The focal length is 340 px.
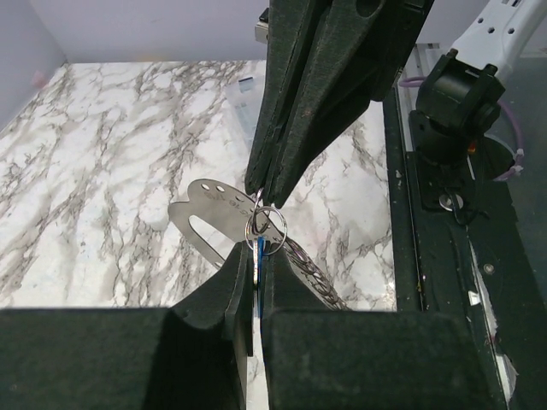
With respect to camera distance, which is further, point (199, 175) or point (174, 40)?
point (174, 40)

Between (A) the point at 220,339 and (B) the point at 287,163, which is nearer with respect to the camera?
(A) the point at 220,339

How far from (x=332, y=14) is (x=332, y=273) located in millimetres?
328

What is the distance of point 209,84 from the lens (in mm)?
661

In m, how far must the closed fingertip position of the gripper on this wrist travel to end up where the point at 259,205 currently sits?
0.021

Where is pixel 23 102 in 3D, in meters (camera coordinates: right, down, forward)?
(-0.526, -0.223, 0.688)

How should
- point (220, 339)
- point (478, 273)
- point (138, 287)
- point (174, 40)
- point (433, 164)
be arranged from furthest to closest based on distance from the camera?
point (174, 40), point (433, 164), point (138, 287), point (478, 273), point (220, 339)

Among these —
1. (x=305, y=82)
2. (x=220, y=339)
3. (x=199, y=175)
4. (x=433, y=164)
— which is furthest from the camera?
(x=199, y=175)

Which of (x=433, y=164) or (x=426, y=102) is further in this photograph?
(x=433, y=164)

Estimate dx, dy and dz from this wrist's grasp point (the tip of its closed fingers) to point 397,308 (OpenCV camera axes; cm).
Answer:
(14.2, 9.3, 22.5)

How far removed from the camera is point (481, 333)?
34.9 centimetres

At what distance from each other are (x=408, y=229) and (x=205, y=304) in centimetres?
40.4

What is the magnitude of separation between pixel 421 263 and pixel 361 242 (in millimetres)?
76

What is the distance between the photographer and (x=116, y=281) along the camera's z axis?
42.3 centimetres

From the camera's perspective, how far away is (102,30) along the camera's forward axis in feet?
2.370

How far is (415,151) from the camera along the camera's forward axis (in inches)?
19.71

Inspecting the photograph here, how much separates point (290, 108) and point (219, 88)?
570 mm

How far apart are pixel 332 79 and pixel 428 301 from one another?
33.3 centimetres

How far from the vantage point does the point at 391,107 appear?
572mm

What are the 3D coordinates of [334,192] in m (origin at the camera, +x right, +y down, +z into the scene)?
(0.082, -0.023, 0.475)

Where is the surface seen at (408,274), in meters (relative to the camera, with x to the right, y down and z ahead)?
(0.158, 0.078, 0.399)

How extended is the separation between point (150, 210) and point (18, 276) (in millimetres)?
189

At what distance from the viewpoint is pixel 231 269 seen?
0.352 feet

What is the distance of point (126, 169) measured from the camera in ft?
1.773

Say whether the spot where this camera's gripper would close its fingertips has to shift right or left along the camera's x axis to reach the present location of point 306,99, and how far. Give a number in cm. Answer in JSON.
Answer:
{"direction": "right", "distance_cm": 1.8}

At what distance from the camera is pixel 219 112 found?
60.6cm

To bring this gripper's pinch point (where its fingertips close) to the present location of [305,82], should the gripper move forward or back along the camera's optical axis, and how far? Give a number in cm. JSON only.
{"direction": "back", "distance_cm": 2.7}
